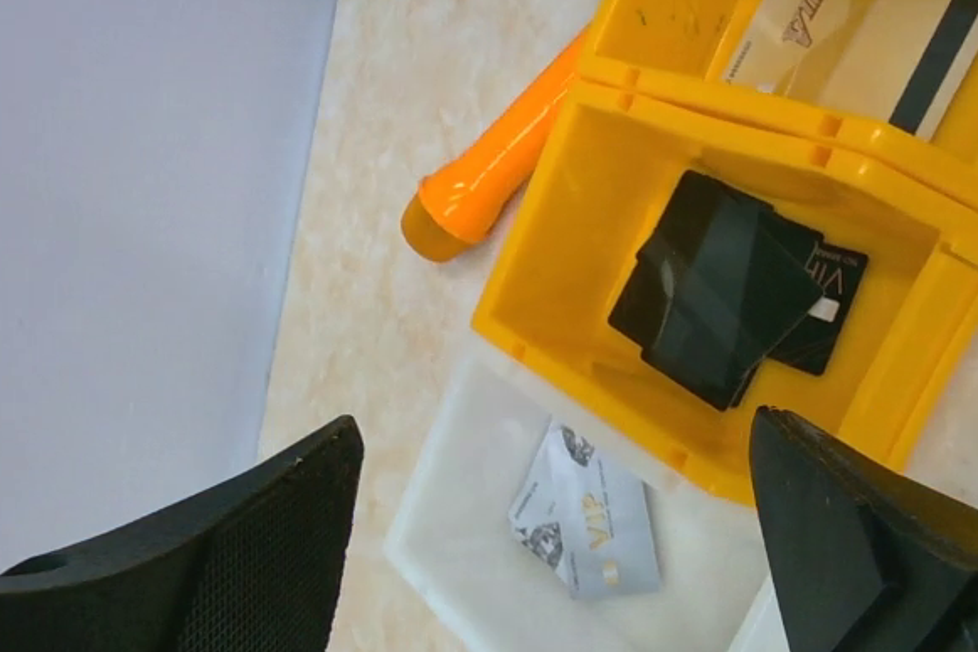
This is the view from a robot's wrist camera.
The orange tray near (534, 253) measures 12.0 cm across.
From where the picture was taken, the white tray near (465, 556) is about 36.1 cm away.
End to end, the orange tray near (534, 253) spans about 18.0 cm.
